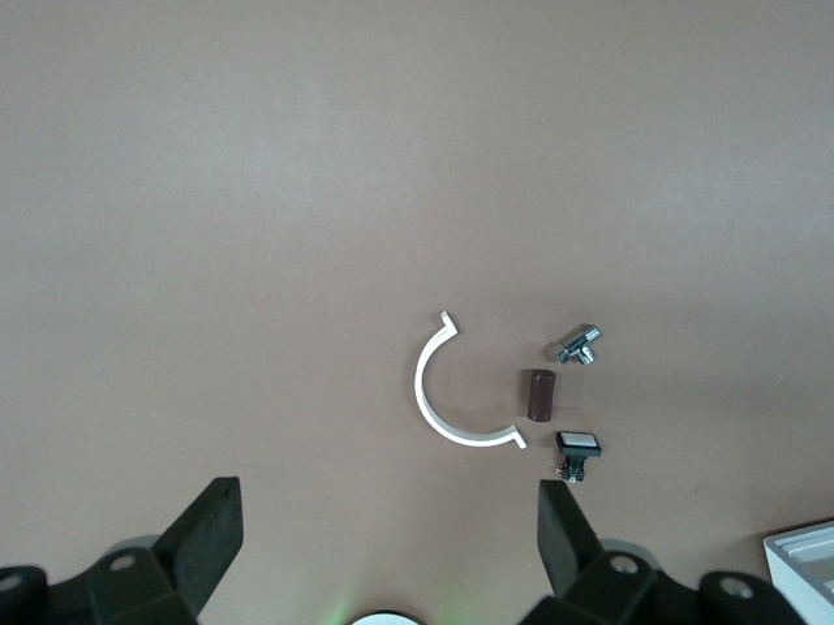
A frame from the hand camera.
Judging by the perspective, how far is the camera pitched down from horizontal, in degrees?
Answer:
About 79°
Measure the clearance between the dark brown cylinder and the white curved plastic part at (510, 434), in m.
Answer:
About 0.021 m
